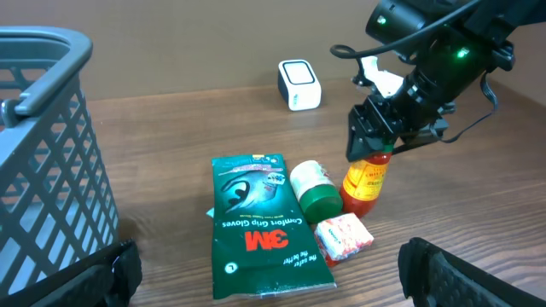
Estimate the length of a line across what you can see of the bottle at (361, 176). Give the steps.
Physical size ≈ 5.4 cm
Edge pixels: (348, 172), (382, 183)
Apparent size = √((382 - 348)² + (183 - 172)²) = 36 px
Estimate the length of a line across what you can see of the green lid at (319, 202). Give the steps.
Physical size ≈ 6.0 cm
Edge pixels: (302, 210), (338, 195)
Apparent size = √((338 - 302)² + (210 - 195)²) = 39 px
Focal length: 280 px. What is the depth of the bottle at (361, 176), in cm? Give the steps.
Depth = focal length · physical size / apparent size = 280 · 5.4 / 36 = 42.0 cm
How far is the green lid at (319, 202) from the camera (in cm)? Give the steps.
Depth = focal length · physical size / apparent size = 280 · 6.0 / 39 = 43.1 cm
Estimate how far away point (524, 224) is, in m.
0.474
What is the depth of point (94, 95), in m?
0.697
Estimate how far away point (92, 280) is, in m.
0.072
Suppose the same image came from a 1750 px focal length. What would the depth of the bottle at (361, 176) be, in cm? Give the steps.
Depth = focal length · physical size / apparent size = 1750 · 5.4 / 36 = 262.5 cm
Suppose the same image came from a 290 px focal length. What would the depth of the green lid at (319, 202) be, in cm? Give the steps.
Depth = focal length · physical size / apparent size = 290 · 6.0 / 39 = 44.6 cm
